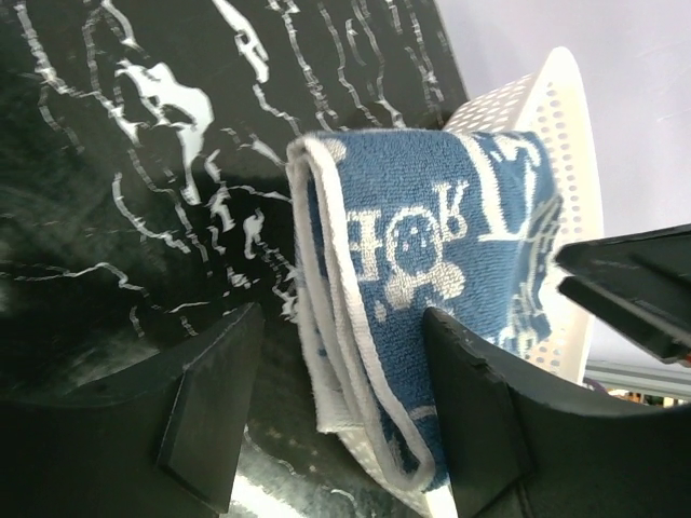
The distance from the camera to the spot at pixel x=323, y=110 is 23.9cm.
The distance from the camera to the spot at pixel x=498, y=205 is 17.1cm.
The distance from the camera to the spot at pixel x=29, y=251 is 13.5cm.
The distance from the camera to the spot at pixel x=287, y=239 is 22.0cm.
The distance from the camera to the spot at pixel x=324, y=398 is 14.6cm.
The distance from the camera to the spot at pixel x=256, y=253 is 20.5cm.
